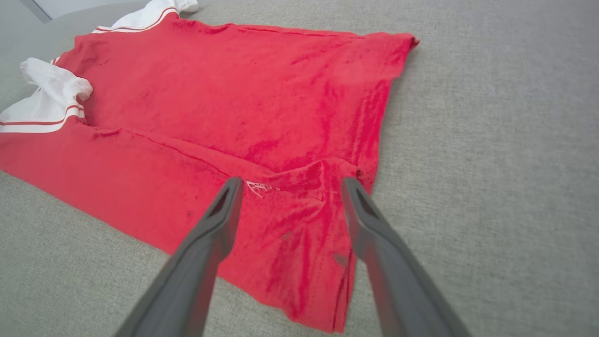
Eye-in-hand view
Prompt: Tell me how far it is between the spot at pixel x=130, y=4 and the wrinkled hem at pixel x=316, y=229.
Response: 568 millimeters

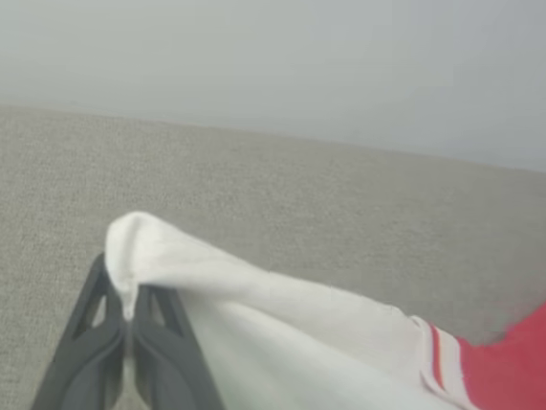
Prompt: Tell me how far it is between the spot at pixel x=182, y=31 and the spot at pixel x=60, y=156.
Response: 276 millimeters

